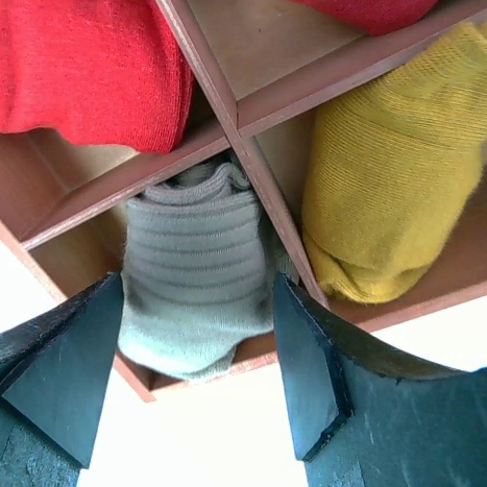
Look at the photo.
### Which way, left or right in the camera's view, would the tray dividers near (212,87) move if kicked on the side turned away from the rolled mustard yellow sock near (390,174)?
right

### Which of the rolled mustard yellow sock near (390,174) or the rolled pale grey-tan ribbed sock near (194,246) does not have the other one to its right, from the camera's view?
the rolled mustard yellow sock

